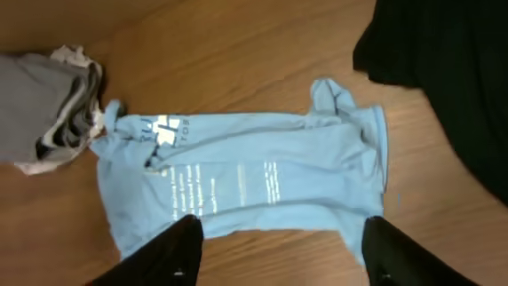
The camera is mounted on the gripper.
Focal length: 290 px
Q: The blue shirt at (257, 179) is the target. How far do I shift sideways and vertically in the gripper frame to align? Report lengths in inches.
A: left: 1.8, then down: 9.4
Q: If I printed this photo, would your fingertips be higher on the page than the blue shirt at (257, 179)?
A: no
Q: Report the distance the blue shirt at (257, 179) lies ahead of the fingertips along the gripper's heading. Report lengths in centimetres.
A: 36.6
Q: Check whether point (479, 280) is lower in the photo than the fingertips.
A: yes
